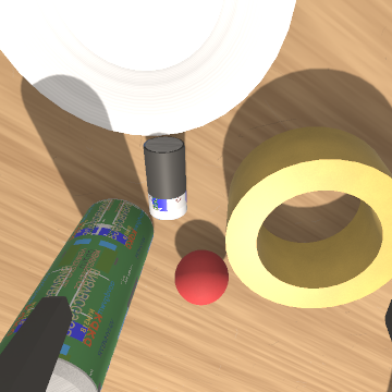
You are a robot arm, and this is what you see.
[request] Forward distance along the gripper's axis, fingertips to the battery, in mm? A rough figure will do.
[reply] 116 millimeters
[request] From this vantage point, how far off is the can, in mm? A rough figure will do.
[reply] 194 millimeters
[request] gripper axis vs the battery: inside 30 millimeters? Reply YES or NO.
[reply] NO
[request] Quick check: fingertips to the ball, along the approach axis, how far, in mm? A rough figure will do.
[reply] 103 millimeters
[request] If the gripper moves 200 millimeters in the direction it points, is it still short of the roll of tape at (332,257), or not? Reply YES or NO.
[reply] NO
[request] lateral delta fingertips to the ball
(in mm) A rough figure will do.
[reply] 19 millimeters to the left
[request] Left or right: where is the roll of tape relative to the jaws?
[reply] right
